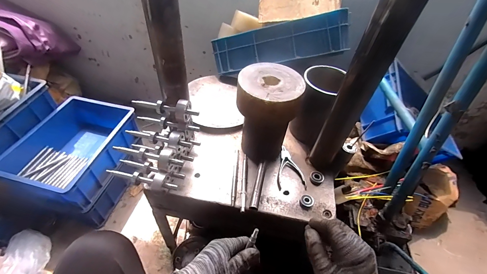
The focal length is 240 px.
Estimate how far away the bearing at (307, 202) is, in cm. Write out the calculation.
Edges: (307, 194), (307, 210)
Real span ≈ 3.7 cm
Span in pixels = 210 - 194 = 16 px
Distance = focal length * real span / span in pixels = 240 * 3.7 / 16 = 55.5 cm
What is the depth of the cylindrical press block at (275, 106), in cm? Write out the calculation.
Edges: (270, 62), (270, 161)
Real span ≈ 24.7 cm
Span in pixels = 161 - 62 = 99 px
Distance = focal length * real span / span in pixels = 240 * 24.7 / 99 = 59.9 cm
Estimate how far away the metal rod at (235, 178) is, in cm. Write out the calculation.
Edges: (237, 150), (233, 206)
Real span ≈ 14.2 cm
Span in pixels = sqrt((237 - 233)^2 + (206 - 150)^2) = 56 px
Distance = focal length * real span / span in pixels = 240 * 14.2 / 56 = 60.9 cm
